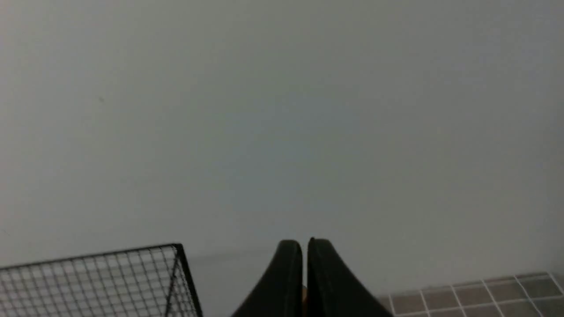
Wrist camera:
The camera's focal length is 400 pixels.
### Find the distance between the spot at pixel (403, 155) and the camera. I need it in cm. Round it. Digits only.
55

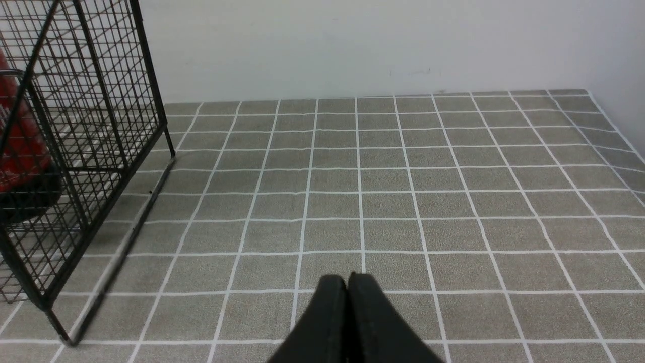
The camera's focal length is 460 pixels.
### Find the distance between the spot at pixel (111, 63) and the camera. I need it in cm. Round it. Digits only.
57

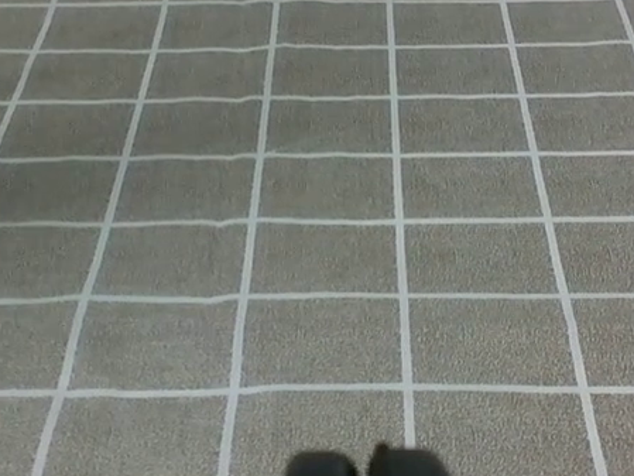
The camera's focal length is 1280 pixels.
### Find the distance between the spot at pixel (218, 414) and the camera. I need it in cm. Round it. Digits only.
37

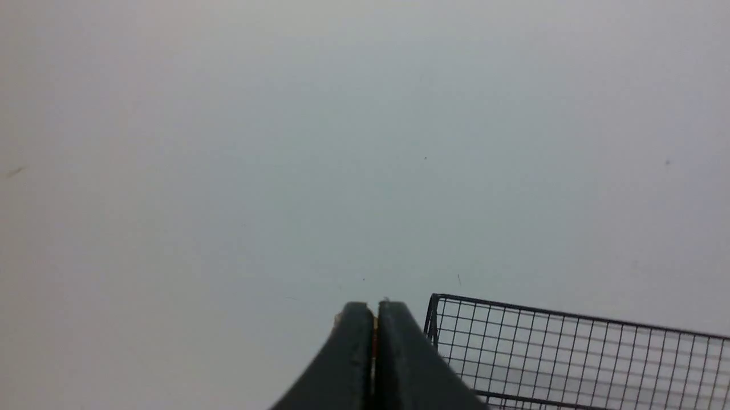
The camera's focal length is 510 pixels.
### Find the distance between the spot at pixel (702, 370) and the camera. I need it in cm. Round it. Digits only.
60

